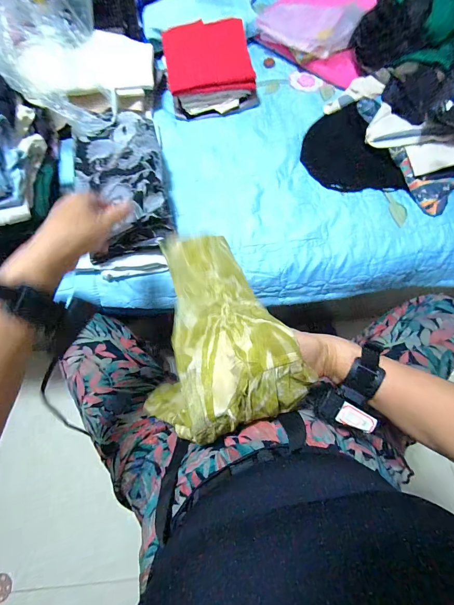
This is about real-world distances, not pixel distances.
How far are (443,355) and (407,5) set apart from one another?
0.69 metres

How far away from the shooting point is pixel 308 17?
29.20 inches

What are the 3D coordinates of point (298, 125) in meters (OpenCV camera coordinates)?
(0.166, -0.413, 0.696)

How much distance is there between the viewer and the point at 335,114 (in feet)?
2.21

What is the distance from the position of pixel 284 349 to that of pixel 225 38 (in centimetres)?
74.6

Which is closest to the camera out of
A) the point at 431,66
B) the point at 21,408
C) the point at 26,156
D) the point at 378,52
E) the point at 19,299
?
the point at 19,299

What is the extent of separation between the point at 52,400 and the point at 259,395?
1.196 feet

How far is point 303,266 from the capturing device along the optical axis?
0.59 metres

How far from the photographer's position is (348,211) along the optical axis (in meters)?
0.60

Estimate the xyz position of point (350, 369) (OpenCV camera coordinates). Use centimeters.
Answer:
(14.6, 7.9, 35.3)

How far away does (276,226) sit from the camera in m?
0.60

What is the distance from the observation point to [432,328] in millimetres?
522

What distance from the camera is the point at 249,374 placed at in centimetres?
32.5

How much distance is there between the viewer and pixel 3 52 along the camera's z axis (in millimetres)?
534

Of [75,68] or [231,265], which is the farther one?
[75,68]

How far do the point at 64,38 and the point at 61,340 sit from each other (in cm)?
63.9

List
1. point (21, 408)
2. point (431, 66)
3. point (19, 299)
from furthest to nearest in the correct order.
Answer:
1. point (431, 66)
2. point (21, 408)
3. point (19, 299)

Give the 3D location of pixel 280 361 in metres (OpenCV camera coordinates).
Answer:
(0.059, 0.065, 0.329)

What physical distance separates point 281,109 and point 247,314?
604 millimetres

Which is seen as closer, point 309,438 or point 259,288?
point 309,438

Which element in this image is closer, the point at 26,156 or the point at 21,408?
the point at 21,408

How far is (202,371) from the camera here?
0.34m

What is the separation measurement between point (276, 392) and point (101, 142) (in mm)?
573
